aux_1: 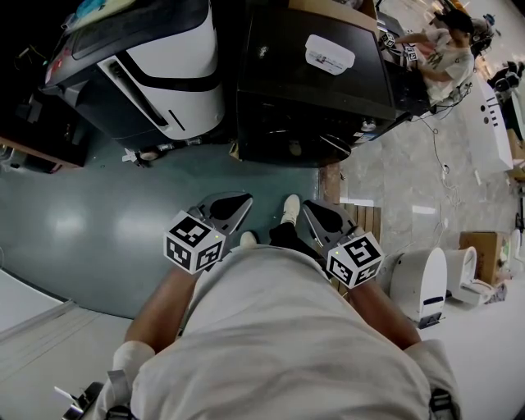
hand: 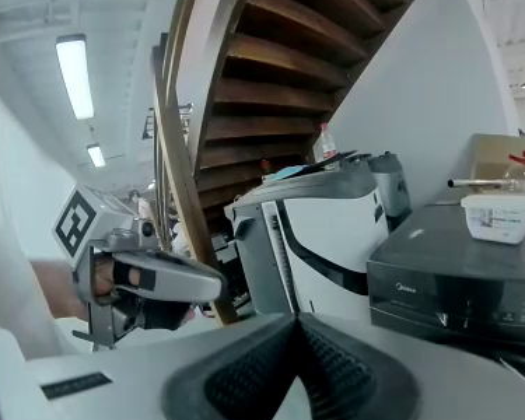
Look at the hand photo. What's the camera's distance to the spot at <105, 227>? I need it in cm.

19.3

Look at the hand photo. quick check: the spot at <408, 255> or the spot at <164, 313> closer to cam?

spot at <164, 313>

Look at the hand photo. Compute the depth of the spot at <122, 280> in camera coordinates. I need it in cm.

18.8

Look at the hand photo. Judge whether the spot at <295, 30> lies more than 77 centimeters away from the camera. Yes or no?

Yes.

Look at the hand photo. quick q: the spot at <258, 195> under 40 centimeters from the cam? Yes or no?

No.

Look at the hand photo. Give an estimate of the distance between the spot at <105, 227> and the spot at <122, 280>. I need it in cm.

5.4

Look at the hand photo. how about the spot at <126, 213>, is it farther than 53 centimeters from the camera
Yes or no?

No.

